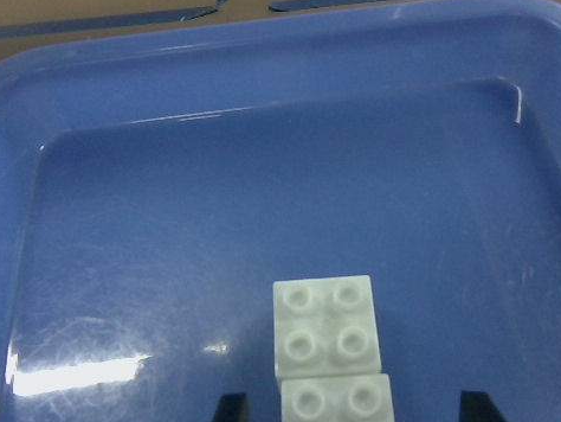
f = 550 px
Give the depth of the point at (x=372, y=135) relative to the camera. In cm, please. Around 23.7 cm
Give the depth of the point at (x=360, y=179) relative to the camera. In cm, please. Around 22.4 cm
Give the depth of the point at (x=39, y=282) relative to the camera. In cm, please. Around 21.1 cm
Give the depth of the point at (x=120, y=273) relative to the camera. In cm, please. Around 21.0 cm
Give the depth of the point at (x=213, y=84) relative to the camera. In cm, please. Around 24.5 cm
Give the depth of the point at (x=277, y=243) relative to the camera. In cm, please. Around 21.1 cm
